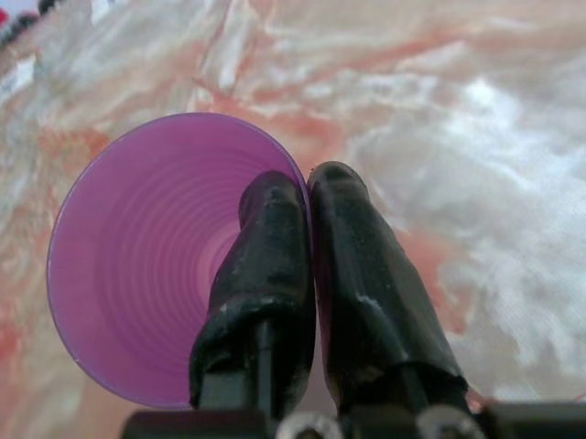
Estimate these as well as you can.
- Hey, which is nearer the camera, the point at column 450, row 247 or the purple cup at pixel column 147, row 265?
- The purple cup at pixel column 147, row 265.
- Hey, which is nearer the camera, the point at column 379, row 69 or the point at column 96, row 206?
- The point at column 96, row 206.
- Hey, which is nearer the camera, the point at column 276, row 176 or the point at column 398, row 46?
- The point at column 276, row 176.
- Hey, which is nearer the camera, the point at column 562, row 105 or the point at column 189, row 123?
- The point at column 189, row 123.
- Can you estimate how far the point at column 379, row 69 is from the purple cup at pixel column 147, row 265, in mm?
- Somewhere around 173 millimetres.
